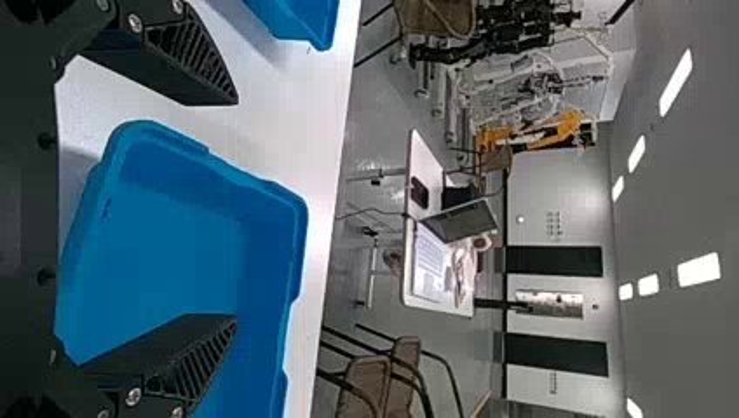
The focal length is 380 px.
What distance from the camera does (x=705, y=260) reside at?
4074mm

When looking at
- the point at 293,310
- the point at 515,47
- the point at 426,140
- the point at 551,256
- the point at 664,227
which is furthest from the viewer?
the point at 551,256

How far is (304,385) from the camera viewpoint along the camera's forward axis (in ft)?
1.90

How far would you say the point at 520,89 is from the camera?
3953 mm

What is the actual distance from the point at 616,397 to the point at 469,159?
20.379 feet

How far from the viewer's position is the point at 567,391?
319.53 inches

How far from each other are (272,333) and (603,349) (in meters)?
9.35

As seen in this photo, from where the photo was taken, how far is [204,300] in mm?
408

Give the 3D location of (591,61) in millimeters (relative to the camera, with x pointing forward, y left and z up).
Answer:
(5657, -3258, 2197)

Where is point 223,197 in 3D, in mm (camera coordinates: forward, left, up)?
(396, 159, 10)

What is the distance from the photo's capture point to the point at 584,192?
7.96 metres

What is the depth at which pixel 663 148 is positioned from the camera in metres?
5.38

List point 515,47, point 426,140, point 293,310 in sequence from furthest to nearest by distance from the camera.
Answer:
point 426,140
point 515,47
point 293,310

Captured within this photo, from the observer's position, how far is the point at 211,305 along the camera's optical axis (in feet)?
1.36

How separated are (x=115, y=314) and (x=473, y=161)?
18.887 feet

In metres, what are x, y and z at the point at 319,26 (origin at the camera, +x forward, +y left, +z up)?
(0.524, 0.077, 0.251)

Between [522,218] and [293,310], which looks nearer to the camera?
[293,310]

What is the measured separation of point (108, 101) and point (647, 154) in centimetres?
735.2

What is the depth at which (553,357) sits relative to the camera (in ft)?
27.07

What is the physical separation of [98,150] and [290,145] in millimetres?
266

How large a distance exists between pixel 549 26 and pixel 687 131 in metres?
2.97

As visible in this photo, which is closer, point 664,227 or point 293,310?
point 293,310

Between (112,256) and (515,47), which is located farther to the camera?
(515,47)
